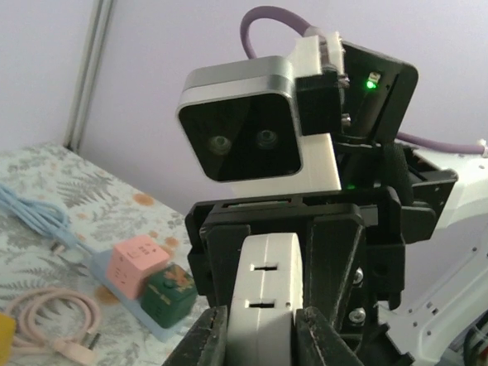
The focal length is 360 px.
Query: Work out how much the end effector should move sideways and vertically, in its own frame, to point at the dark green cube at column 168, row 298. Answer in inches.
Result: left: 4.6 and down: 9.5
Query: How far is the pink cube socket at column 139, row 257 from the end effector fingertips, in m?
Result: 0.435
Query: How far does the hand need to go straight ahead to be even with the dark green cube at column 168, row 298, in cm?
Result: 29.2
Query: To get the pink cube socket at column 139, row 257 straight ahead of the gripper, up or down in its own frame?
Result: down
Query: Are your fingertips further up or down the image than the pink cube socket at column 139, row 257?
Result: down
